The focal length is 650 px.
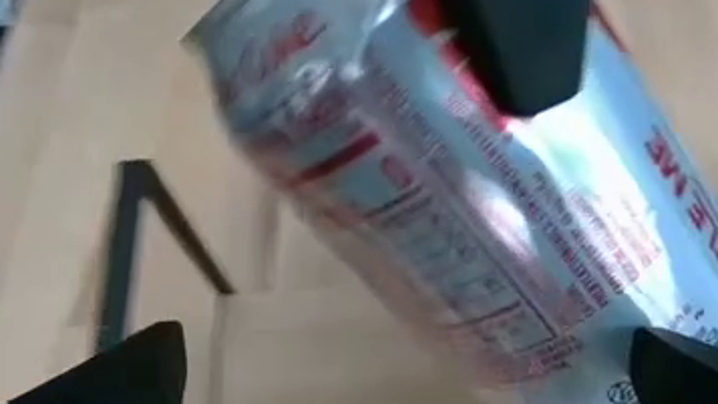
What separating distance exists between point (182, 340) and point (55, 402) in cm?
3.0

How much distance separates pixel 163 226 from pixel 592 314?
0.621 ft

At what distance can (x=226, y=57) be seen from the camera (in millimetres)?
94

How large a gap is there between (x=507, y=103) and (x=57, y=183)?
0.426 metres

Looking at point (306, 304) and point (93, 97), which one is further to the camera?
point (93, 97)

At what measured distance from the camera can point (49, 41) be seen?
51.2 cm

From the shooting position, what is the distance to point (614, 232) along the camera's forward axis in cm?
10.0

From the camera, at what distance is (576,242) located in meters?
0.098

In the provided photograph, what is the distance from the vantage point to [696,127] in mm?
438

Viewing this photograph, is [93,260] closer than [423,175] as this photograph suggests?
No

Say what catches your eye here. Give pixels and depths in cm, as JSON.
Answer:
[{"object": "silver canned beverage", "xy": [453, 197], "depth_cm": 9.4}]

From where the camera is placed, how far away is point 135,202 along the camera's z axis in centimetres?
23.0

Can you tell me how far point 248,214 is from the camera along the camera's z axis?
1.406 ft

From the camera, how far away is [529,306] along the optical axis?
4.03 inches

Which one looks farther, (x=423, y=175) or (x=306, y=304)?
(x=306, y=304)

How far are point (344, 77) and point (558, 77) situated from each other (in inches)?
1.11

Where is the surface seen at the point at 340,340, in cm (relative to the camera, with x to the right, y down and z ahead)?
(-0.9, 7.3, 33.7)

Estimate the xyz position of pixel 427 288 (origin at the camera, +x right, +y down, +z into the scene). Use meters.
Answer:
(0.011, 0.014, 0.103)
